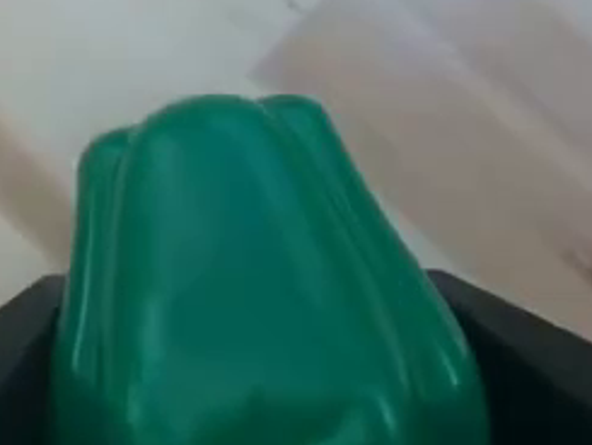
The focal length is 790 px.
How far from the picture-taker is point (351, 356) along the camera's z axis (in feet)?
0.237

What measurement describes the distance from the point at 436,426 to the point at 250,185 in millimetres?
27

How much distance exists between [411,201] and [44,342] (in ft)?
0.196

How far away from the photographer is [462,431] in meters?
0.076

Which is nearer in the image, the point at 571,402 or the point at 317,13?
the point at 571,402

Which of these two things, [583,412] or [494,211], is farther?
[494,211]

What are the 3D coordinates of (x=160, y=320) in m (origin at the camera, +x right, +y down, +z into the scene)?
(-0.012, 0.009, 0.070)

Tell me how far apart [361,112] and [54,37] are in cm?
4.9

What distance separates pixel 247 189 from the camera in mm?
75

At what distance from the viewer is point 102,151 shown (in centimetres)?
7.9

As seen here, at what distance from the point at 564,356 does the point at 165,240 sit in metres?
0.041

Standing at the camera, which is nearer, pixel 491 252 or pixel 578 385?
pixel 578 385

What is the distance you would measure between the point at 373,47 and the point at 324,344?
2.39 inches

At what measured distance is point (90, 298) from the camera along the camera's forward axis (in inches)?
2.92

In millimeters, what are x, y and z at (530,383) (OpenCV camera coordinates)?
(22, 15, 81)

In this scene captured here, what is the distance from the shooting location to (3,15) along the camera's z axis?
118 mm

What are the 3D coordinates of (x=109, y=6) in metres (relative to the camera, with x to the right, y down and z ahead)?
(-0.029, -0.034, 0.118)

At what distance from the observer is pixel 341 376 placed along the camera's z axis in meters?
0.071

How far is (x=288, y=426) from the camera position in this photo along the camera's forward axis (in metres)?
0.069

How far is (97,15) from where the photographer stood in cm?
11.8

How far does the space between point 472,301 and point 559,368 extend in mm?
20
